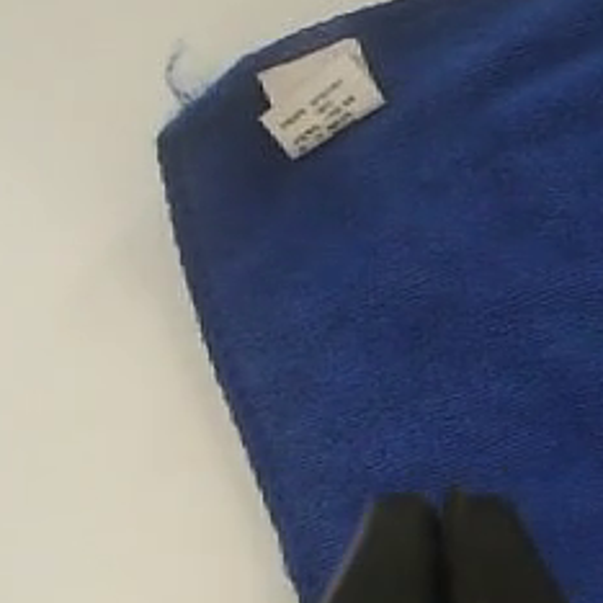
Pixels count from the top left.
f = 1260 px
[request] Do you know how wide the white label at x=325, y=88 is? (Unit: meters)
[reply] About 0.028 m.
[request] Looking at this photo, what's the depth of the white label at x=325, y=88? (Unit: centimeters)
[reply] About 29.8 cm.
